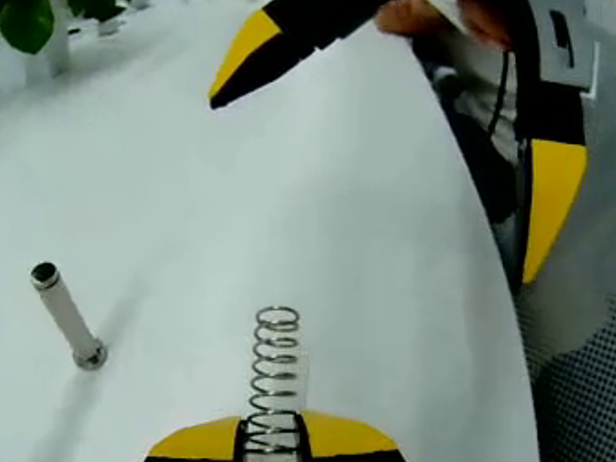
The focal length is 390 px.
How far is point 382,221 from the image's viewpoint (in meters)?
0.256

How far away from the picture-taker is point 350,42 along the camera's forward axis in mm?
644

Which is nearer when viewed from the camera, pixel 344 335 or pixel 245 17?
pixel 344 335

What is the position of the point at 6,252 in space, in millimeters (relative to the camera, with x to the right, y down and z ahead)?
(-195, 14, 198)

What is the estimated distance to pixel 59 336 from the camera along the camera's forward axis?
0.531ft

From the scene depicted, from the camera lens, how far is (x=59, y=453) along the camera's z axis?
0.387ft

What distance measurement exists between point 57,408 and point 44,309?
6.2 centimetres

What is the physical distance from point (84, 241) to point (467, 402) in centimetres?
23.4

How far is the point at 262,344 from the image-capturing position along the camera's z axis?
16.8 centimetres

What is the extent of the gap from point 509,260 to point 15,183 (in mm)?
383

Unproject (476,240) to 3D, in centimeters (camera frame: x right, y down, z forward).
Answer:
(11.6, 0.6, 25.0)

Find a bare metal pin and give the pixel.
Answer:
(66, 316)

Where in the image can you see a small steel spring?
[276,369]

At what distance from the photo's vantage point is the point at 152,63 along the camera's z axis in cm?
49.5

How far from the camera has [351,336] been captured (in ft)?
0.606

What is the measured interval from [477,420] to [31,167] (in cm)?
37.1

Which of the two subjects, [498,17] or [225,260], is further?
[225,260]

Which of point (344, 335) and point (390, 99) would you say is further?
point (390, 99)

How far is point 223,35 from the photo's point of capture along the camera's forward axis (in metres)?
0.630
